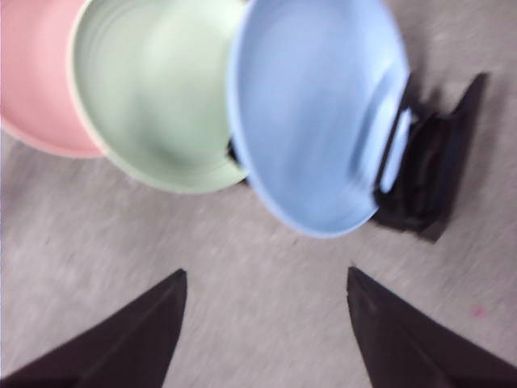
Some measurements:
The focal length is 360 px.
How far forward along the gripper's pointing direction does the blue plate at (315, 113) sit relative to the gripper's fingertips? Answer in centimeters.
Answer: The blue plate at (315, 113) lies ahead of the gripper tips, along the gripper axis, by 19.2 cm.
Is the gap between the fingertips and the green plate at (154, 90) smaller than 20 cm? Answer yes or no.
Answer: no
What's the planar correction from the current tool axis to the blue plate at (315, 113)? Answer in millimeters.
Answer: To center the blue plate at (315, 113) on the tool axis, the gripper moves 40 mm right and 26 mm up.
